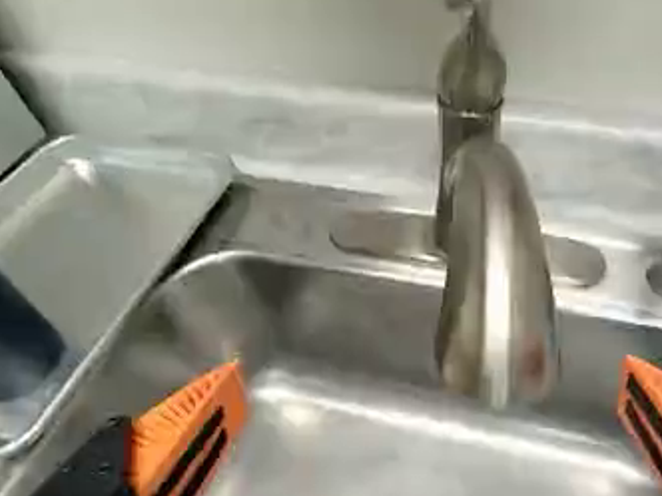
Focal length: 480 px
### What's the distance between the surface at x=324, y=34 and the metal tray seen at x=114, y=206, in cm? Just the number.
28.6

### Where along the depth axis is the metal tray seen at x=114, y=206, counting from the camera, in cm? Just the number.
55.9

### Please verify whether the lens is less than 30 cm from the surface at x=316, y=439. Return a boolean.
false

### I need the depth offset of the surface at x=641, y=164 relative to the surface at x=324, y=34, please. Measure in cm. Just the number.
-6.4

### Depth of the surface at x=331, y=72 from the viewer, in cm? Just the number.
47.5

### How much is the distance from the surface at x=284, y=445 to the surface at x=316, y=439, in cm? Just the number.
3.6

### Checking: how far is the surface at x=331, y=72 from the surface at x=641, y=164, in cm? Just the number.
30.2

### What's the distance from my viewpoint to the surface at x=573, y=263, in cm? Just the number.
39.4

